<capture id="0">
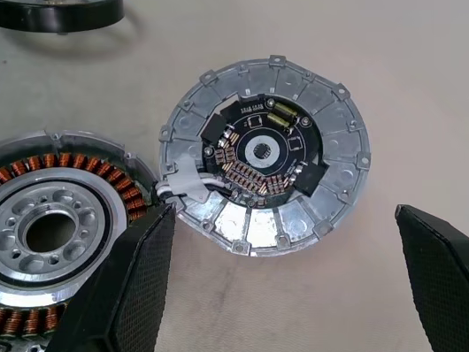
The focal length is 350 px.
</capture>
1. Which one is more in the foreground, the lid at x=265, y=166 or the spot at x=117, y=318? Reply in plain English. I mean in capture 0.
Of the lid at x=265, y=166 and the spot at x=117, y=318, the one in front from the camera's view is the spot at x=117, y=318.
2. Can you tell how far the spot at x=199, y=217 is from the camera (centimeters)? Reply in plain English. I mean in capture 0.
The camera sees the spot at x=199, y=217 at a depth of 14.6 cm.
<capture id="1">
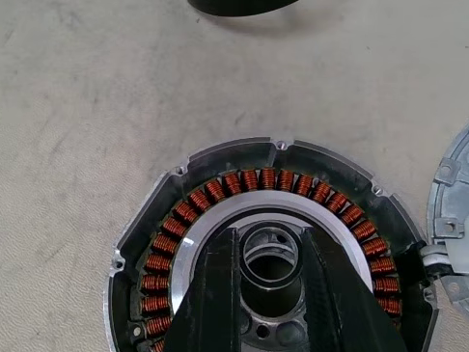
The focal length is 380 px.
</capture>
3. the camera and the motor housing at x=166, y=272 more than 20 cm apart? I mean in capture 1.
no
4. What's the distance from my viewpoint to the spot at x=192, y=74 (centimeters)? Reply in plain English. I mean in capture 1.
The camera sees the spot at x=192, y=74 at a depth of 17.5 cm.
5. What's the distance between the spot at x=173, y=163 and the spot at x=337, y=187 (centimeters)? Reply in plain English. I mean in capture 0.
The straight-line distance between the spot at x=173, y=163 and the spot at x=337, y=187 is 7.0 cm.
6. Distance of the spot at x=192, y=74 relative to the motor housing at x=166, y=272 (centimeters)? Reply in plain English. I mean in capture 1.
A straight line from the motor housing at x=166, y=272 to the spot at x=192, y=74 would be 9.8 cm long.
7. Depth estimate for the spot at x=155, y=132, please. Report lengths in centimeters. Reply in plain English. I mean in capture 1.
The camera sees the spot at x=155, y=132 at a depth of 15.9 cm.
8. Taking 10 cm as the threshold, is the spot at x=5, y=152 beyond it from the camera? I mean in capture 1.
yes
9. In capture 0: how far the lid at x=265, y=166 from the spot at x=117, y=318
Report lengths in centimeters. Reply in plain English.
Going straight from the lid at x=265, y=166 to the spot at x=117, y=318 covers 10.1 cm.
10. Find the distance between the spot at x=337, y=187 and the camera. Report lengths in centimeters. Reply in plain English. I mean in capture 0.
Looking through the camera, the spot at x=337, y=187 is about 14.1 cm away.
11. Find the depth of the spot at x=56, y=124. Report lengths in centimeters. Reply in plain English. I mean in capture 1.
The range from the camera to the spot at x=56, y=124 is 15.9 cm.
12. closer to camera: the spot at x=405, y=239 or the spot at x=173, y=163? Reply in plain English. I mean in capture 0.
Between the spot at x=405, y=239 and the spot at x=173, y=163, the one that comes first in depth is the spot at x=405, y=239.
